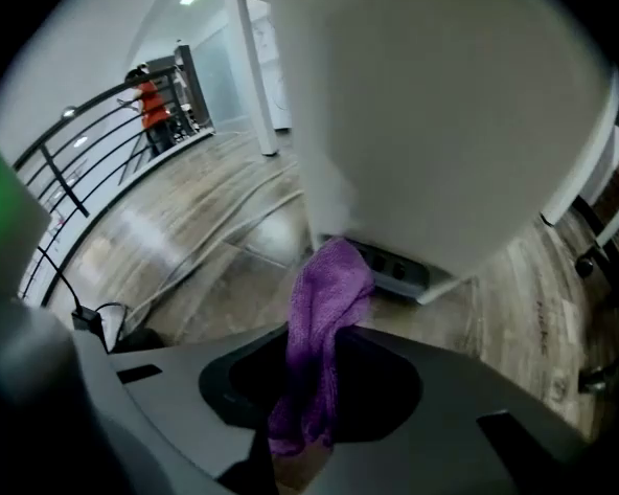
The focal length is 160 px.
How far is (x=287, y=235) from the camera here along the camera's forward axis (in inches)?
11.34

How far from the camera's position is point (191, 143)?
136.9cm

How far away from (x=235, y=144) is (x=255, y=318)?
1.099 metres

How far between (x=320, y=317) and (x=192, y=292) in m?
0.254

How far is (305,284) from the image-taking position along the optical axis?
0.099 meters

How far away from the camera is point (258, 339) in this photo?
7.4cm

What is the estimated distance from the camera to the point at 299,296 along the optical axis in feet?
0.315

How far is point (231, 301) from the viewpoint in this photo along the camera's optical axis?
0.217m

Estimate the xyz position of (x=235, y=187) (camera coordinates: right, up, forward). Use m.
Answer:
(-0.228, 0.184, 0.445)

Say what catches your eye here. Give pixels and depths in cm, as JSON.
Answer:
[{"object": "purple cloth", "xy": [324, 313], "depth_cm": 9.0}]

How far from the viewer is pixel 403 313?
0.579ft

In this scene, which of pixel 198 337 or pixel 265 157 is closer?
pixel 198 337

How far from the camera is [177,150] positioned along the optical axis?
49.32 inches

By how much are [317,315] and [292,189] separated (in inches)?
14.05

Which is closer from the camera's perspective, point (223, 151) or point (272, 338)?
point (272, 338)

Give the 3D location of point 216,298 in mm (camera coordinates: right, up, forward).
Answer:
(-145, -80, 222)

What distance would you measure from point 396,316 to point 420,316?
0.113 feet

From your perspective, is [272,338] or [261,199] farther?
[261,199]
